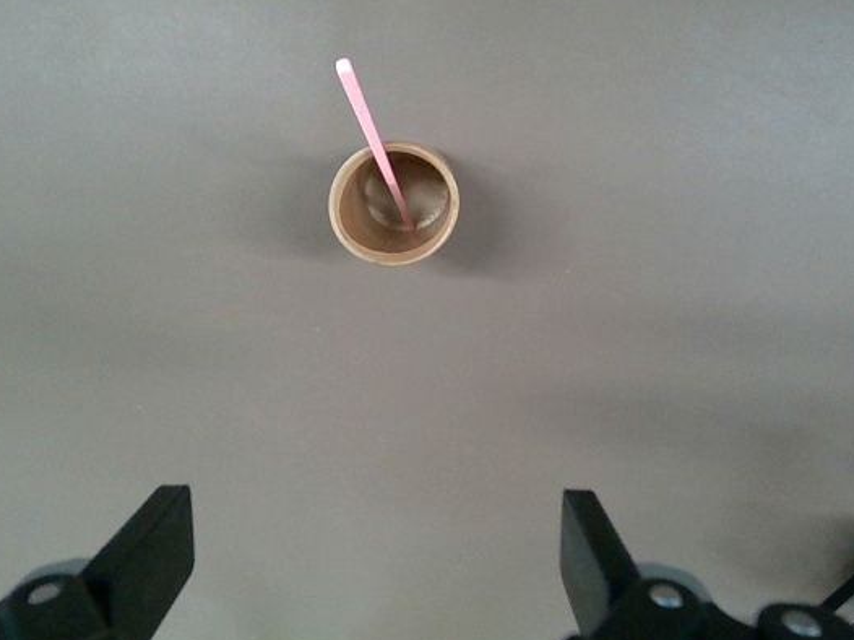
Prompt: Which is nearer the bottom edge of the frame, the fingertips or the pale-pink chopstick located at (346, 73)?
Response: the fingertips

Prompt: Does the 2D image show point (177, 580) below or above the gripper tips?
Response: below

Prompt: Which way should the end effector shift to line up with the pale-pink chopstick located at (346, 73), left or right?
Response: left

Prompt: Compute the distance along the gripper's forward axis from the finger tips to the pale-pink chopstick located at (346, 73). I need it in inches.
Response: about 6.5 inches

